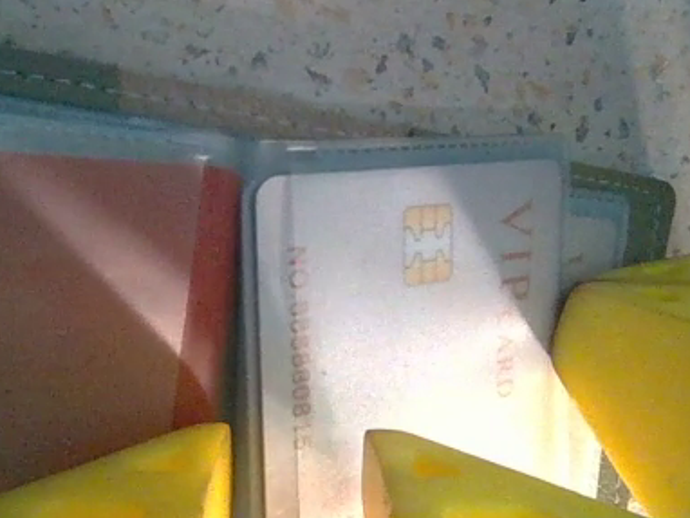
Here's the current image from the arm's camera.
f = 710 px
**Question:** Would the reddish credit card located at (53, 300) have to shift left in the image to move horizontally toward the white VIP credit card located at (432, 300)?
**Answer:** No

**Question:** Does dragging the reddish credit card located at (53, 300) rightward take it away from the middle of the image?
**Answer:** No

